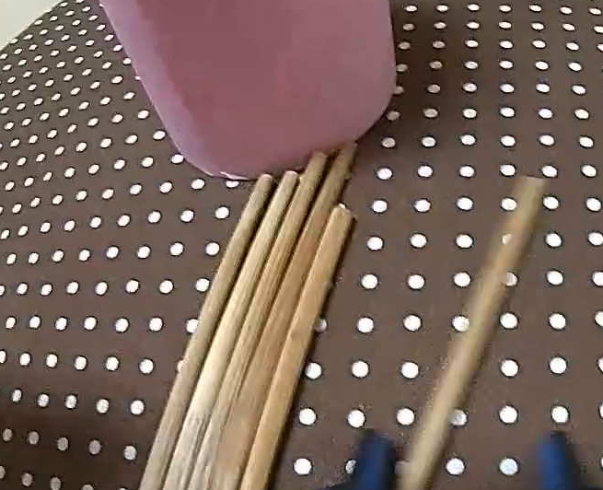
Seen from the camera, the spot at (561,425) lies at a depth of 11.2 cm.
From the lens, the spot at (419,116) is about 17.1 cm away.
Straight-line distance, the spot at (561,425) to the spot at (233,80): 11.5 cm.
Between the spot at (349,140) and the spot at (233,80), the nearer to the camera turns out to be the spot at (233,80).
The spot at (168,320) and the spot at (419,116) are 9.6 cm apart.
